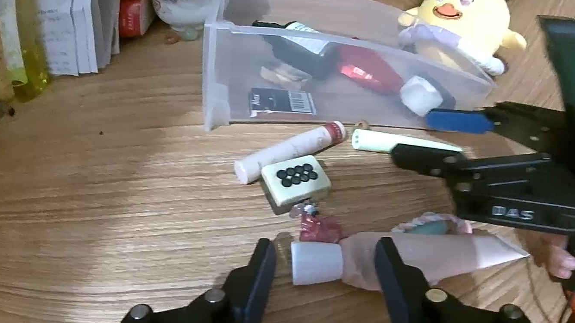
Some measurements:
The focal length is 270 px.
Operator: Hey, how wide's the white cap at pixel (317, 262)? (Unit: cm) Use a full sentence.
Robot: The physical width of the white cap at pixel (317, 262) comes out to 2.4 cm.
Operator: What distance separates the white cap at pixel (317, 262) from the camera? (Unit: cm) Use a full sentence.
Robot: Relative to the camera, the white cap at pixel (317, 262) sits at a depth of 11.6 cm.
